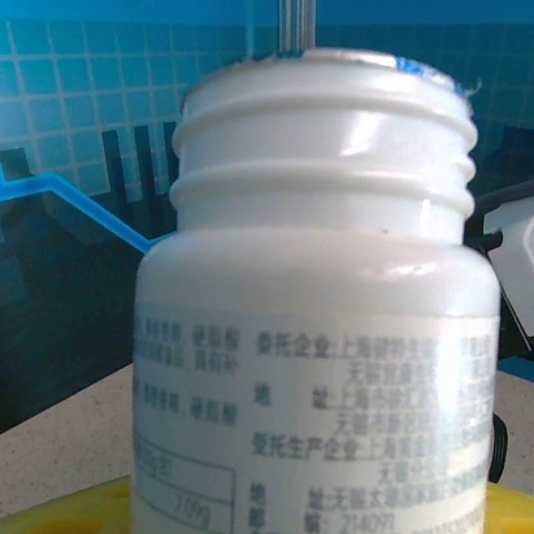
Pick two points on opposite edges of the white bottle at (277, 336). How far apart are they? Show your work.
Real size ~ 4.3 cm
Opposite edges: (134, 332), (496, 344)
Size in pixels = sqrt((496 - 134)**2 + (344 - 332)**2) = 362 px
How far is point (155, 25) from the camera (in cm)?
56.4
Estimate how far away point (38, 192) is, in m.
0.518
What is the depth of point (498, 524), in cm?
6.7
